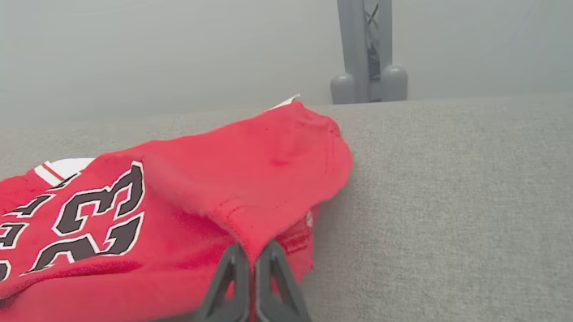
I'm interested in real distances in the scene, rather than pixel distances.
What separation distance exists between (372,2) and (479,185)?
40.0 cm

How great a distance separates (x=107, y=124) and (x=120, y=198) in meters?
0.242

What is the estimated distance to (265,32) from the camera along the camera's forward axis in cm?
64.0

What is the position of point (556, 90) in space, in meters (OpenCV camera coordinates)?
(0.380, -0.097, 0.616)

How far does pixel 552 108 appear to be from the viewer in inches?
13.28

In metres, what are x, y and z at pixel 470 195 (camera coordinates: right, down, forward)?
(0.117, 0.023, 0.267)

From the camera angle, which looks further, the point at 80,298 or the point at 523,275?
the point at 523,275

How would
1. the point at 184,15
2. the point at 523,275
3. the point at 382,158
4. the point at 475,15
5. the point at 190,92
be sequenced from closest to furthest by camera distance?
1. the point at 523,275
2. the point at 382,158
3. the point at 475,15
4. the point at 184,15
5. the point at 190,92

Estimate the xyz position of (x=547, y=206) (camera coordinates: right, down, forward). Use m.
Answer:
(0.155, 0.028, 0.250)

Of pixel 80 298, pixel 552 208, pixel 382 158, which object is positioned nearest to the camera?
pixel 80 298

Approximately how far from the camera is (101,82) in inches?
29.96

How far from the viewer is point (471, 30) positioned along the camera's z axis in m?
0.591

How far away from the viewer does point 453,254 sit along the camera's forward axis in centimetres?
23.3

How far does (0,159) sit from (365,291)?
0.456 m

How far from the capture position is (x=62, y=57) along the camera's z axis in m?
0.741

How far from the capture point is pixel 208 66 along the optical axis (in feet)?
2.284

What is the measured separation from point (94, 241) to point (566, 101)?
0.368 metres

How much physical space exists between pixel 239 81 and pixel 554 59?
1.500ft

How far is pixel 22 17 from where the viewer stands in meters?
0.697

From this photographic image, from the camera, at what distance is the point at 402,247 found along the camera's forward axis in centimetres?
24.2

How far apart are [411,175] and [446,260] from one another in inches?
3.03

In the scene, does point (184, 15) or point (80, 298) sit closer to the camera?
point (80, 298)

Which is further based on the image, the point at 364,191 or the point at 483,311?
the point at 364,191
